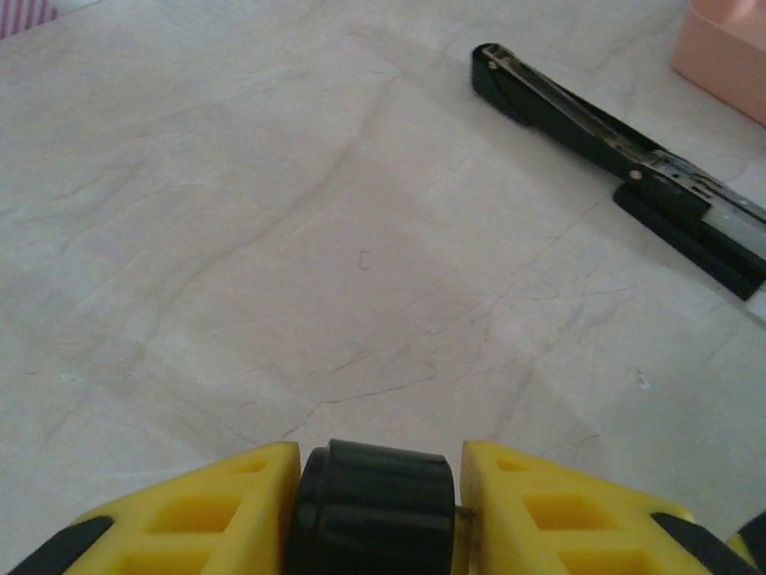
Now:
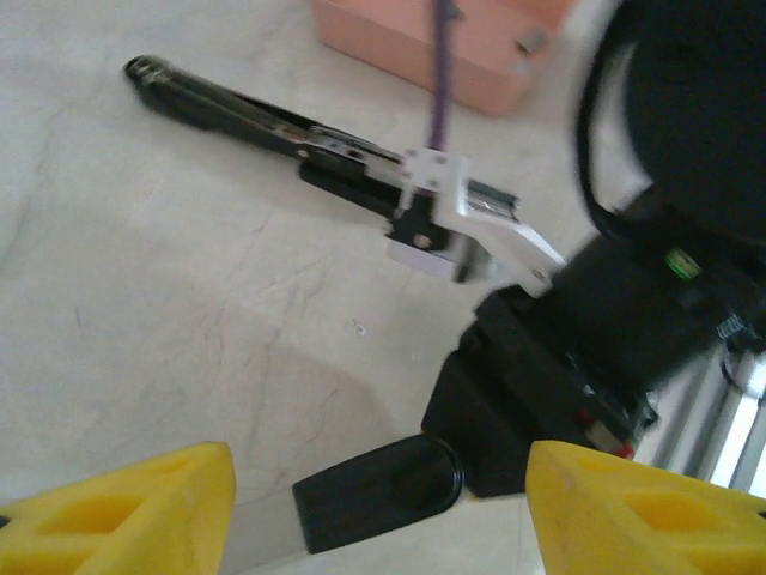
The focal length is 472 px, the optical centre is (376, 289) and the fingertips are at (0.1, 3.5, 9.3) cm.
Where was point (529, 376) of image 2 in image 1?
out of view
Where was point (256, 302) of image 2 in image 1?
[533, 309]
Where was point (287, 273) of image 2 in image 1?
[575, 292]
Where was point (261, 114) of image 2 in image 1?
[598, 124]
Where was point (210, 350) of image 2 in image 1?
[472, 337]
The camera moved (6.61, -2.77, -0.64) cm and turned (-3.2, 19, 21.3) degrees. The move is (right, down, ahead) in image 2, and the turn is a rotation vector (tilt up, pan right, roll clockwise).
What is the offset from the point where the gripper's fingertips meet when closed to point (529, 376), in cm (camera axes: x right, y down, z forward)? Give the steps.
In image 1: out of view, so can't triangulate
Estimated depth ~ 14.7 cm
Right of the camera = (x - centre x) * depth / focal length = (529 - 376) * 14.7 / 472 = 4.8 cm
Down from the camera = (y - centre y) * depth / focal length = (376 - 289) * 14.7 / 472 = 2.7 cm
Offset = (right, down, depth) - fingertips = (4.8, 2.7, 14.7) - (0.1, 3.5, 9.3) = (4.7, -0.8, 5.4) cm
Between the fingers? no
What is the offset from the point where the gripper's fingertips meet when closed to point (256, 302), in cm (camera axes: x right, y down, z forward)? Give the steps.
In image 1: (533, 309)
Lens distortion: small
Corrected for the turn = (533, 309) rotated by (3.2, -19, -21.3) degrees = (367, 255)
Parallax in x = 367 - 256 = 111 px
Pixels from centre = 367 - 376 = -9 px
Depth = (focal length * move right - pixels from centre * move ahead) / parallax = (472 * 6.61 - (-9) * (-0.64)) / 111 = (3119.92 - 5.76) / 111 = 3114.16 / 111 = 28.1 cm
Right of the camera = (x - centre x) * depth / focal length = (256 - 376) * 28.1 / 472 = -7.1 cm
Down from the camera = (y - centre y) * depth / focal length = (302 - 289) * 28.1 / 472 = 0.8 cm
Offset = (right, down, depth) - fingertips = (-7.1, 0.8, 28.1) - (0.1, 3.5, 9.3) = (-7.2, -2.7, 18.8) cm
Between the fingers? no
